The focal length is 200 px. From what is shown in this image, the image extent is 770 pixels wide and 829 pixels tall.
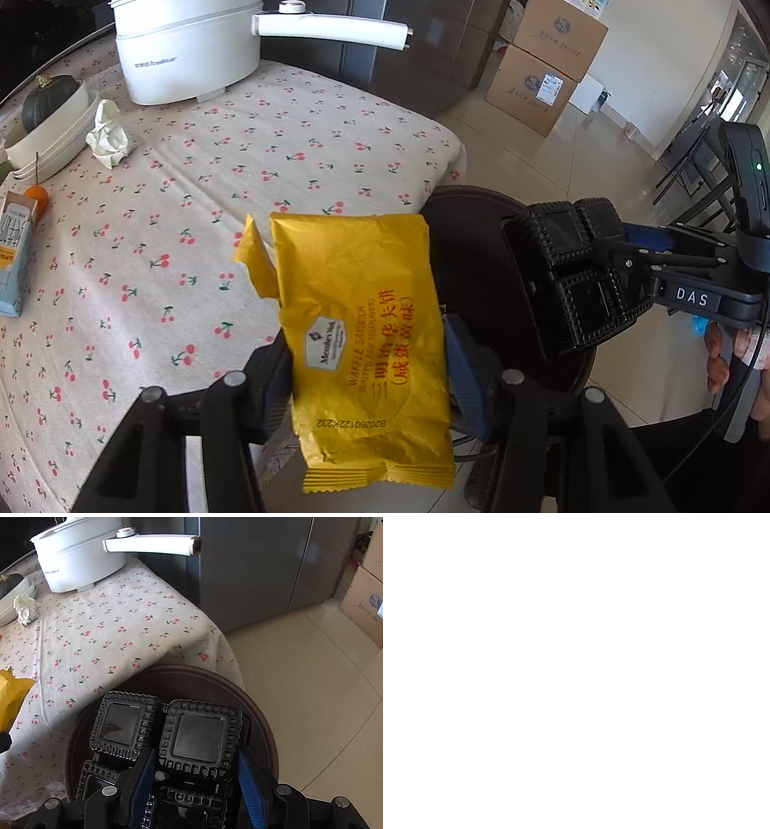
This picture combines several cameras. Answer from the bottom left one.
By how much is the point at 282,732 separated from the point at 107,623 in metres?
0.49

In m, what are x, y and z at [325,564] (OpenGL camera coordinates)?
(0.547, 0.476, -0.638)

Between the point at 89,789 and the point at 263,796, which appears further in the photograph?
the point at 89,789

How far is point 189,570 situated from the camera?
0.49 m

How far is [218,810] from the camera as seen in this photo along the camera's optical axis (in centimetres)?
9.1

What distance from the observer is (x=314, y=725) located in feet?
1.66

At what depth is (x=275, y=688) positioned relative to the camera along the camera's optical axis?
581 millimetres

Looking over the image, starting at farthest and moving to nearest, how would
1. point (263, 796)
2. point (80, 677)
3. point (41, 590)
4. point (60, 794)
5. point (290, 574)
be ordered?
point (290, 574)
point (41, 590)
point (60, 794)
point (80, 677)
point (263, 796)

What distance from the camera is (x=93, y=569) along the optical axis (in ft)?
1.24

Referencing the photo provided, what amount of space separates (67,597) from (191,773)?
18.72 inches

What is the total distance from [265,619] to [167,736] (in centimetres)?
75.7

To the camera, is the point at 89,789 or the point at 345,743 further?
the point at 345,743

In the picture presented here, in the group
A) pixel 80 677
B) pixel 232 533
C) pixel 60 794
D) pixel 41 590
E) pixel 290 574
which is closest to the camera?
pixel 80 677

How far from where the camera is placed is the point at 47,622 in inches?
13.26

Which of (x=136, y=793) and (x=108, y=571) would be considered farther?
(x=108, y=571)

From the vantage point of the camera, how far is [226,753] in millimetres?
107

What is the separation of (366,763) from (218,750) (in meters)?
0.66

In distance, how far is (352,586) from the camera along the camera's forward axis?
73.6cm

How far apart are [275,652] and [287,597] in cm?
23.0

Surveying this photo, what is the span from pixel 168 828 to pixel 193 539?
37.1 centimetres

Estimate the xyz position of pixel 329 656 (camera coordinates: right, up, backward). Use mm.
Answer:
(531, 79, -661)

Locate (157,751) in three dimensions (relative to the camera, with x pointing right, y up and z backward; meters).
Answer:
(-0.021, -0.048, -0.120)

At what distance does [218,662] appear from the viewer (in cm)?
33.1
